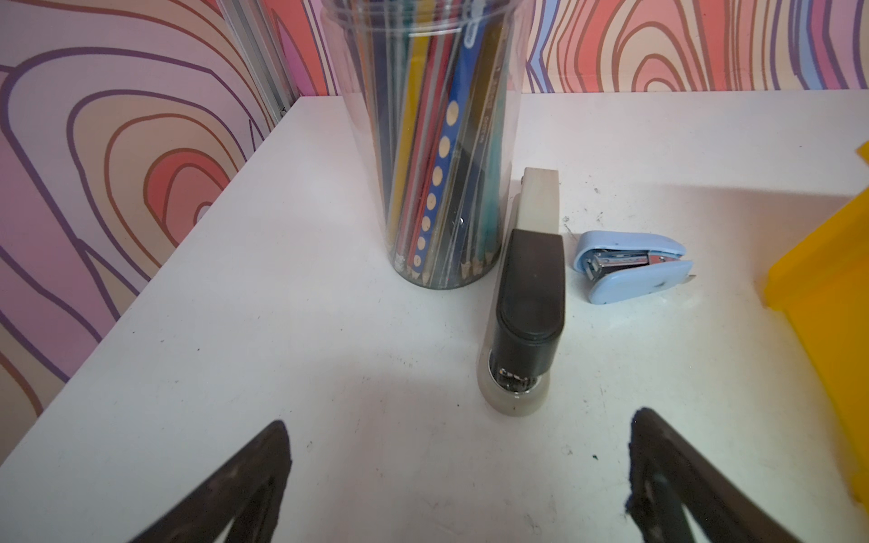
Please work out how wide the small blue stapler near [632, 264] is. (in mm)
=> 36 millimeters wide.
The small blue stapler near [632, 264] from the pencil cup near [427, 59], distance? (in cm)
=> I get 15.2 centimeters.
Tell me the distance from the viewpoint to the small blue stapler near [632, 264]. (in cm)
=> The depth is 17.7 centimeters.
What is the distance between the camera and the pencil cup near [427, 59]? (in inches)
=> 4.3 inches, roughly.
